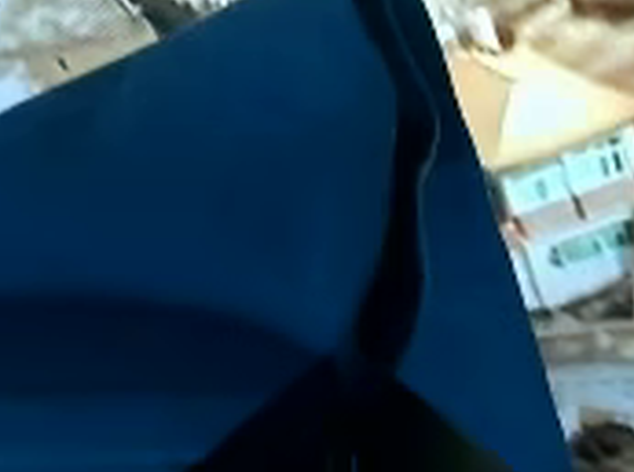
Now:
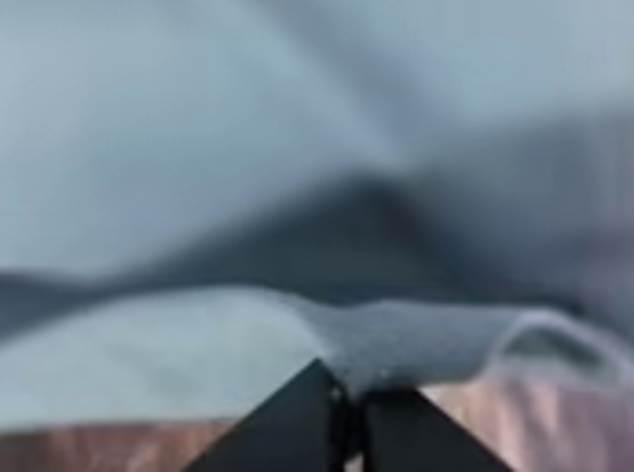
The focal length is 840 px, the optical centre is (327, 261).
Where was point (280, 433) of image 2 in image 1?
on the gripper
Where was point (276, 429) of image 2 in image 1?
on the gripper
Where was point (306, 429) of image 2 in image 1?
on the gripper
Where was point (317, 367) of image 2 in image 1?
on the gripper
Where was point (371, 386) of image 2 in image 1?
on the gripper
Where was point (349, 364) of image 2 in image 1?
on the gripper
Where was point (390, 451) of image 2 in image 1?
on the gripper
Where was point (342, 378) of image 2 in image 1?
on the gripper
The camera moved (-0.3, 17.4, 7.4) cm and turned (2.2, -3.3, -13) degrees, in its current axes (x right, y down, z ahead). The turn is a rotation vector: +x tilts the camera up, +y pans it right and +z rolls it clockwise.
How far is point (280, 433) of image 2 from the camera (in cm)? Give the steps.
Match in image 1: it moves with the camera, so can't triangulate
Estimated depth ≈ 12.4 cm
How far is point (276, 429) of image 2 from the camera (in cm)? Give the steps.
Match in image 1: it moves with the camera, so can't triangulate
Estimated depth ≈ 12.5 cm
